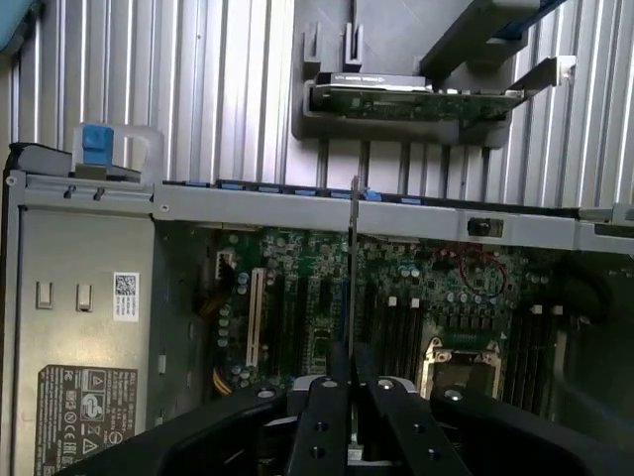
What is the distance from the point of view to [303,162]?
1.198 ft

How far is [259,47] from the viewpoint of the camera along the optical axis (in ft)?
1.17

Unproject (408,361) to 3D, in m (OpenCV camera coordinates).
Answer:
(0.087, 0.111, 0.365)

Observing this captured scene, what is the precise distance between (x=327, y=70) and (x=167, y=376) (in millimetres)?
284

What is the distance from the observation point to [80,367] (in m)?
0.20

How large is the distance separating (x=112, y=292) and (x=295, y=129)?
8.86 inches

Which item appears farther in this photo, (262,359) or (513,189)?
(513,189)

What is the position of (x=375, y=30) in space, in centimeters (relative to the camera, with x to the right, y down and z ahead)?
(5.5, -19.4, 35.5)

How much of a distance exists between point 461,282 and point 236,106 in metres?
0.27

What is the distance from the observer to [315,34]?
34.8 cm

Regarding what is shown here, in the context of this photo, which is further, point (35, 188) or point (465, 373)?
point (465, 373)

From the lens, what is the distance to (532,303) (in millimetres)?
370

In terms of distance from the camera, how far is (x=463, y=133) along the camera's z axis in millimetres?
372

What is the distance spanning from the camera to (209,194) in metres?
0.20

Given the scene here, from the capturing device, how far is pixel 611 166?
0.39 m

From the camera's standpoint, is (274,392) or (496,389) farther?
(496,389)

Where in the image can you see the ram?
(354,269)

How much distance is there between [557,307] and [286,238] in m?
0.26
